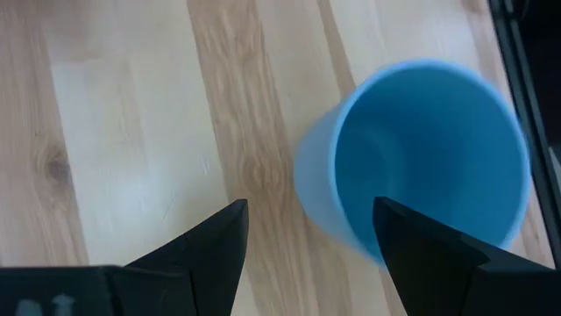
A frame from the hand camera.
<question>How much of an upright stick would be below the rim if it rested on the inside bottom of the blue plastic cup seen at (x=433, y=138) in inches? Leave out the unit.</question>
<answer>3.5</answer>
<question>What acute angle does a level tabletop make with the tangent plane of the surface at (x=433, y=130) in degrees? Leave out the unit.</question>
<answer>89</answer>
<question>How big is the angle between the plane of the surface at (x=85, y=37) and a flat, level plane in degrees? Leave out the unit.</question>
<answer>0</answer>
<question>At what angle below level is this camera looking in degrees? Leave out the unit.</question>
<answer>80</answer>
